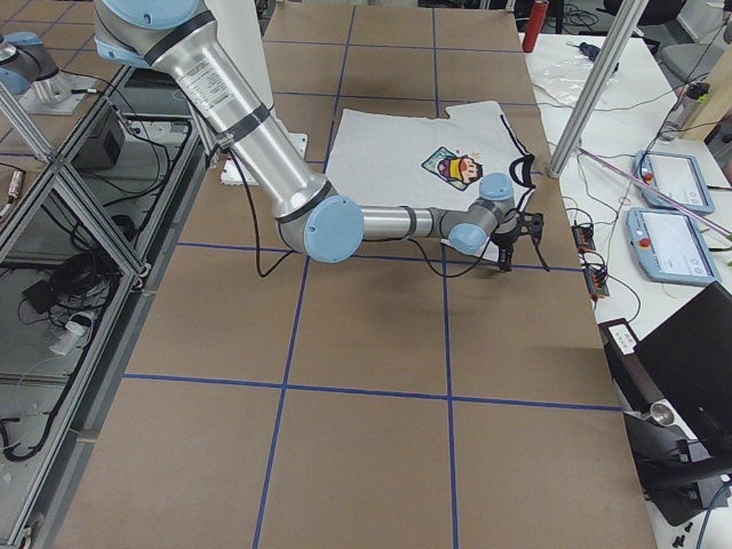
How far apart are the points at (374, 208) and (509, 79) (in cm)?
121.1
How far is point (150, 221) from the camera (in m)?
2.27
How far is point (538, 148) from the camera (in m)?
1.52
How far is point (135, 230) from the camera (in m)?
2.21
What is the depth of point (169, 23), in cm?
53.4
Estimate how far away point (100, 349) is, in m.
1.89
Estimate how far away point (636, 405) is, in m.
1.08
